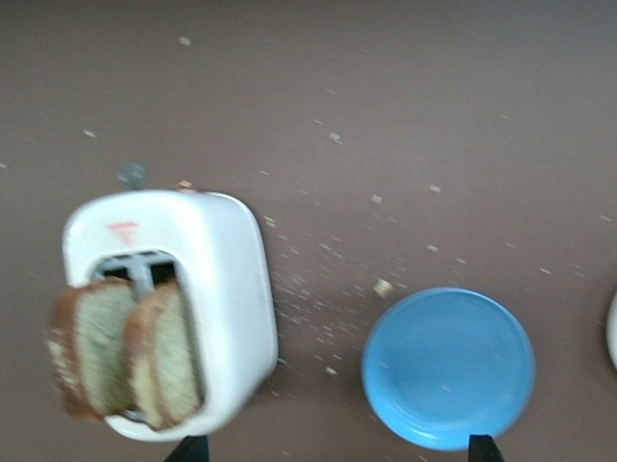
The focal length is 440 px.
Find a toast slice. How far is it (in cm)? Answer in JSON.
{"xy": [89, 313], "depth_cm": 31.9}
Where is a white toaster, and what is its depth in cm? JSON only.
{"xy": [148, 236], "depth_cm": 36.5}
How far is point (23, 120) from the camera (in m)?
0.512
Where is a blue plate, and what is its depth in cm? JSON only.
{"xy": [449, 357], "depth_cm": 53.3}
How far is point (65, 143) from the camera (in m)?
0.514
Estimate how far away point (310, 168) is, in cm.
51.3
